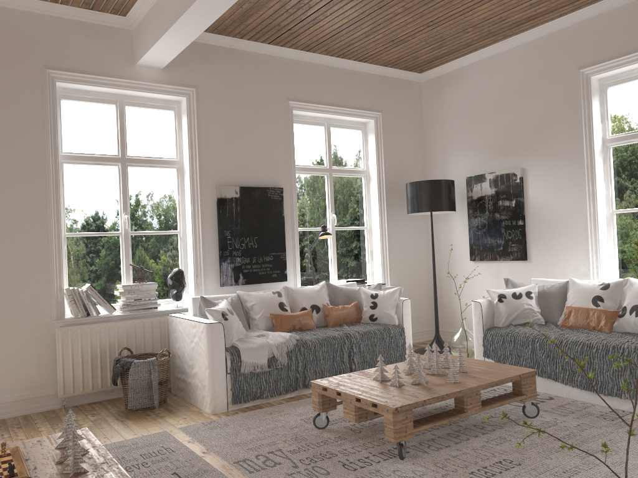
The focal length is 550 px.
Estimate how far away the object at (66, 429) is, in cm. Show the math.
Edges: (66, 415), (66, 447)
Physical span ≈ 13.7 cm
Span in pixels = 447 − 415 = 32 px
Depth = focal length × physical span ÷ span in pixels = 550 × 13.7 ÷ 32 = 235.5 cm
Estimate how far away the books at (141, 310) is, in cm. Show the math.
Edges: (120, 312), (158, 308)
Physical span ≈ 31.7 cm
Span in pixels = √((158 − 120)² + (312 − 308)²) = 38 px
Depth = focal length × physical span ÷ span in pixels = 550 × 31.7 ÷ 38 = 458.8 cm
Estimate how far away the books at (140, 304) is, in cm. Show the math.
Edges: (120, 305), (158, 303)
Physical span ≈ 31.8 cm
Span in pixels = √((158 − 120)² + (305 − 303)²) = 38 px
Depth = focal length × physical span ÷ span in pixels = 550 × 31.8 ÷ 38 = 460.3 cm
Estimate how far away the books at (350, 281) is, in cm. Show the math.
Edges: (338, 282), (366, 281)
Physical span ≈ 30.0 cm
Span in pixels = √((366 − 338)² + (282 − 281)²) = 28 px
Depth = focal length × physical span ÷ span in pixels = 550 × 30.0 ÷ 28 = 589.3 cm
